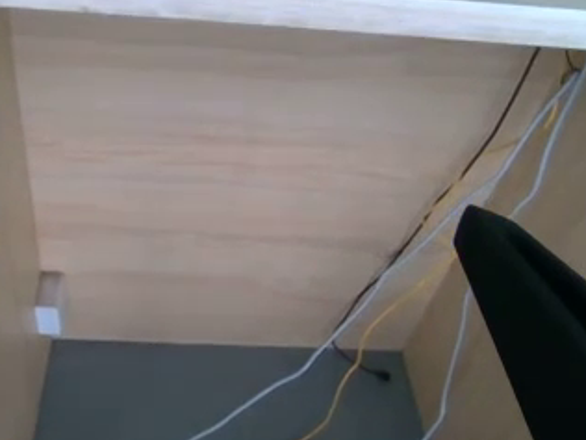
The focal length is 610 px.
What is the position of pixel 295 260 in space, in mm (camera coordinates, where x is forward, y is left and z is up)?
(1132, -3, -77)

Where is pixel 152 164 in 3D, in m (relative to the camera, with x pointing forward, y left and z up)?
(0.936, 0.217, 0.085)

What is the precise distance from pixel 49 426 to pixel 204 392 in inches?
11.98

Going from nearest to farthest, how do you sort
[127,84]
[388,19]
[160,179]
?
[388,19] → [127,84] → [160,179]

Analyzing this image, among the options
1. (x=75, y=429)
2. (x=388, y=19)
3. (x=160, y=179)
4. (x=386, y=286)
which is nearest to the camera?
(x=388, y=19)

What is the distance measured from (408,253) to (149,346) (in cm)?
53.7

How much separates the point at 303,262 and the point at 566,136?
455 mm

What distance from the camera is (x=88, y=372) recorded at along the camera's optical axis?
114.6 cm

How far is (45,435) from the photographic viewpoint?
3.441ft

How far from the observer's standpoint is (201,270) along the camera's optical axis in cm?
111.6

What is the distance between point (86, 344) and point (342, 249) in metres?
0.54

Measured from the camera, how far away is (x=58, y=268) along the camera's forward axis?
105.1cm

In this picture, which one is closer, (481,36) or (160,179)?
(481,36)

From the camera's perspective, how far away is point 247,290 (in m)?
1.17

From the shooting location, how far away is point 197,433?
1.12 m

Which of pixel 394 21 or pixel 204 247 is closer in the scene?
pixel 394 21

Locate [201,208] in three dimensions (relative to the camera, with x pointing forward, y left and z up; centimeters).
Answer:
(101.3, 15.3, 1.7)

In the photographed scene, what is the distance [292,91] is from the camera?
2.938 feet

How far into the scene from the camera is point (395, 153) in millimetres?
997

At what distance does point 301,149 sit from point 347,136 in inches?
2.81

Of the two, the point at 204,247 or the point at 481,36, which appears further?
the point at 204,247

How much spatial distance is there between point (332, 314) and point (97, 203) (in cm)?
53.3

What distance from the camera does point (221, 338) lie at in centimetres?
126.0
